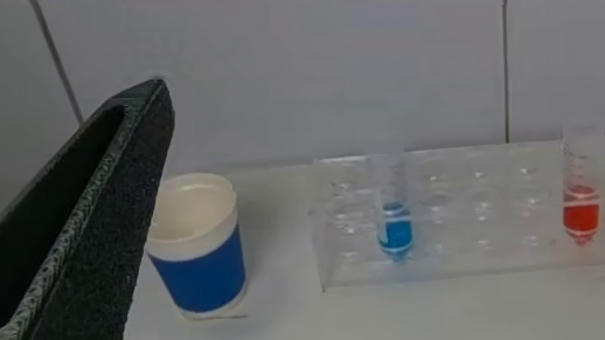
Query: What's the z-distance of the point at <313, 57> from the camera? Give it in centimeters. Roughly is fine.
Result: It's about 69 centimeters away.
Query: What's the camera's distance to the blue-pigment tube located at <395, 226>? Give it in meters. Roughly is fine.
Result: 0.56 meters from the camera.
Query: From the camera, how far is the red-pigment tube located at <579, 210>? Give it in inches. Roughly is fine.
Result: I'd say 21 inches.
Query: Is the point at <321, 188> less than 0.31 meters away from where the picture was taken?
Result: No.
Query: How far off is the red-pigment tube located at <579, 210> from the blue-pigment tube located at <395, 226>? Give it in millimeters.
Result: 138 millimeters or so.
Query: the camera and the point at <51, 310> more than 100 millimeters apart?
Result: No.
